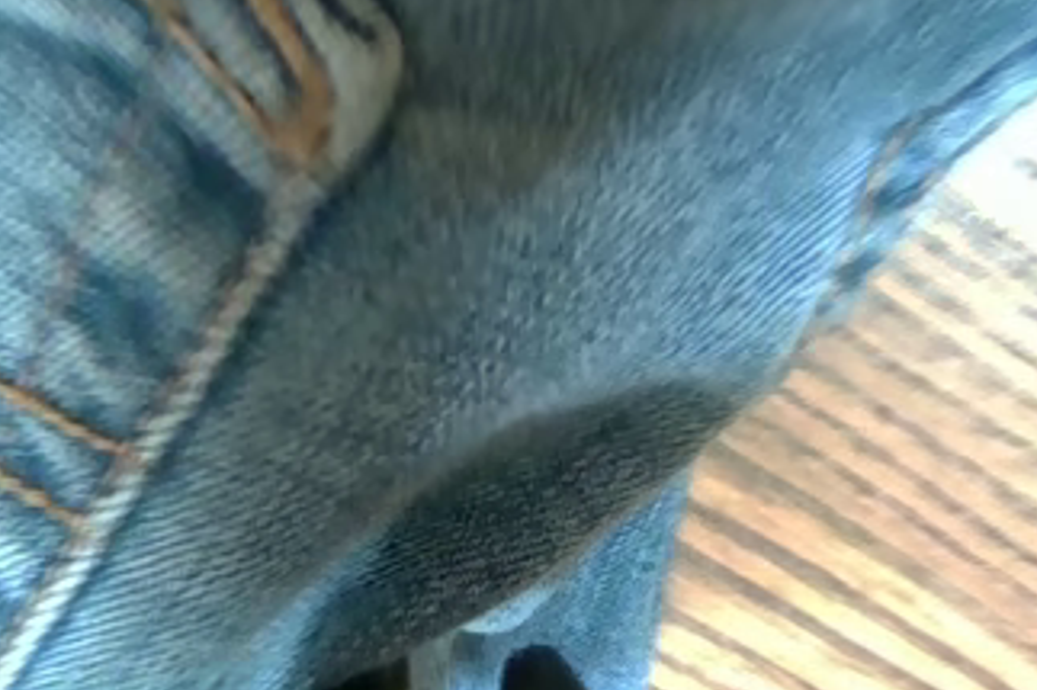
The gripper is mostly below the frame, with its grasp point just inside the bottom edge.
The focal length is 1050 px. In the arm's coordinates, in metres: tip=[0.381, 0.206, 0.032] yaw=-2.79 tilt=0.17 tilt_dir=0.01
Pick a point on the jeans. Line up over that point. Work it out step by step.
Jeans: pixel (174, 155)
Going straight down, the gripper lands at: (498, 491)
Gap right in the picture ≈ -0.035 m
Gap up in the picture ≈ 0.041 m
Picture right, in the arm's axes = (cos(yaw), sin(yaw)) = (cos(-2.79), sin(-2.79)) = (-0.939, -0.344)
Picture up, in the arm's axes = (-sin(yaw), cos(yaw)) = (0.344, -0.939)
Move = gap right * picture right + gap up * picture up = -0.035 * (-0.939, -0.344) + 0.041 * (0.344, -0.939) = (0.047, -0.026) m
New position = tip + move = (0.381, 0.206) + (0.047, -0.026) = (0.428, 0.180) m
Distance to move = sqrt(0.047^2 + (-0.026)^2) = 0.054 m
Lined up to begin with (within 0.02 m)? 0.054 >= 0.02, so no
